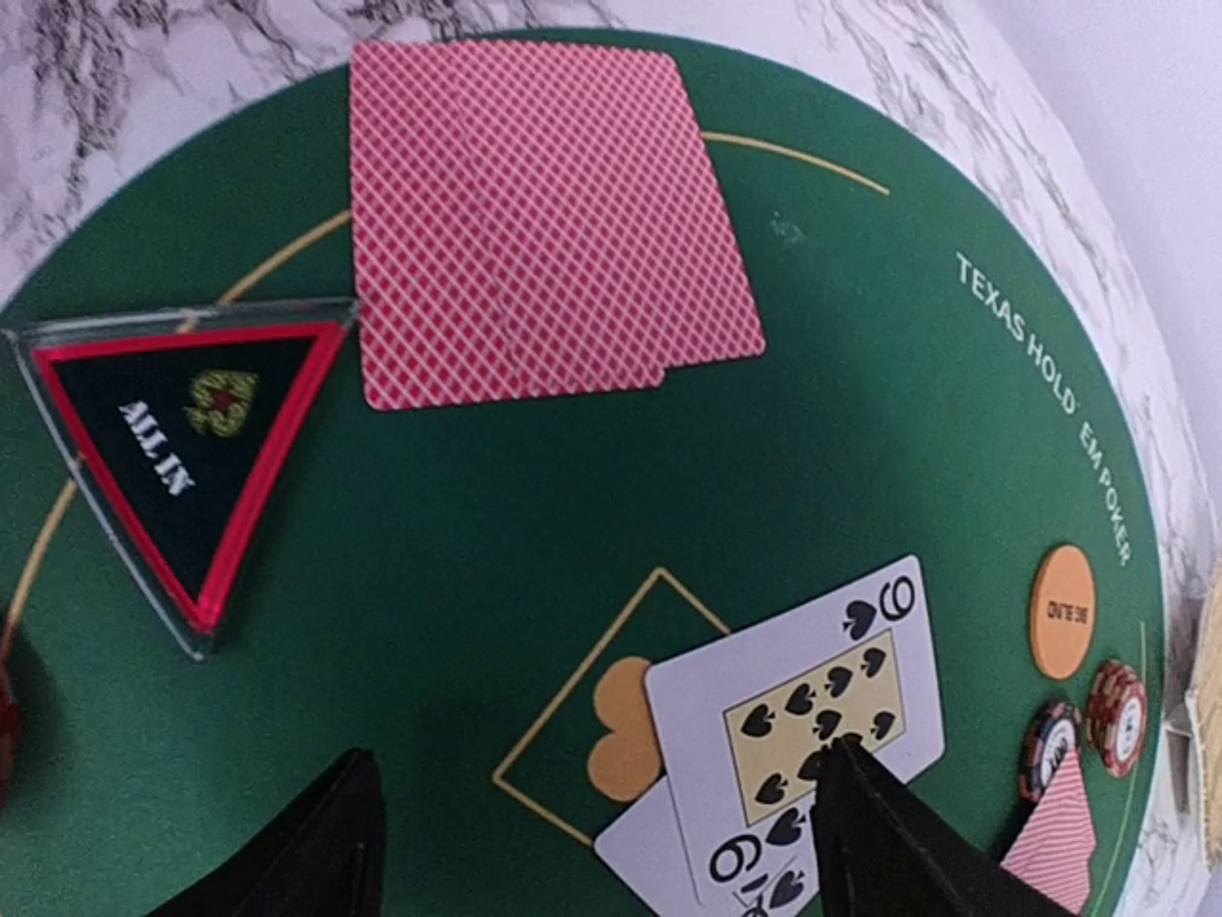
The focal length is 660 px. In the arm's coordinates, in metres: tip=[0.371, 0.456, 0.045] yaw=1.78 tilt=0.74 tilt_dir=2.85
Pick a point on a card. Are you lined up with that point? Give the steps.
Card: pixel (749, 707)
Spot straight below the gripper: (541, 744)
Error right in the picture ≈ 0.048 m
Error up in the picture ≈ 0.002 m
Picture right, in the arm's axes = (cos(yaw), sin(yaw)) = (cos(1.78), sin(1.78)) = (-0.208, 0.978)
Picture up, in the arm's axes = (-sin(yaw), cos(yaw)) = (-0.978, -0.208)
Move = error right × picture right + error up × picture up = 0.048 × (-0.208, 0.978) + 0.002 × (-0.978, -0.208) = (-0.012, 0.047) m
New position = tip + move = (0.371, 0.456) + (-0.012, 0.047) = (0.359, 0.503) m
Length of the move = √((-0.012)² + 0.047²) = 0.049 m
Lined up (within 0.02 m)? 0.049 ≥ 0.02, so no
